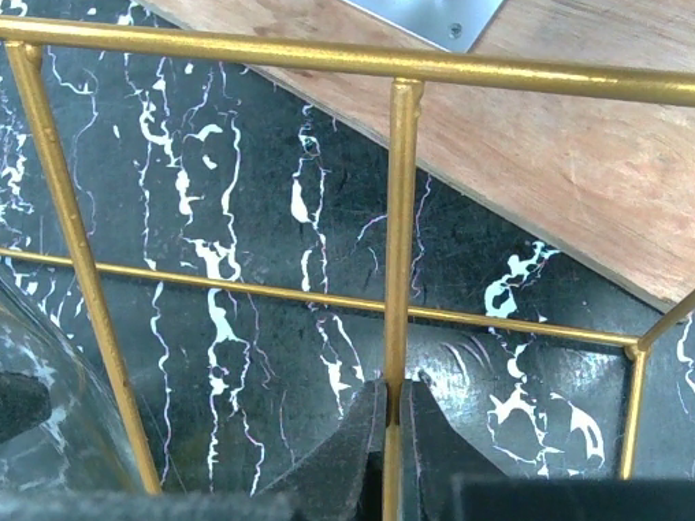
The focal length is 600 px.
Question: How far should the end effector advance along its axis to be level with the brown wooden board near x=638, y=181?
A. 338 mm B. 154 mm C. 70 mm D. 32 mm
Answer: B

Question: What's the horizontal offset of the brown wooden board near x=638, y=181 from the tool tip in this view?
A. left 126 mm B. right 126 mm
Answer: B

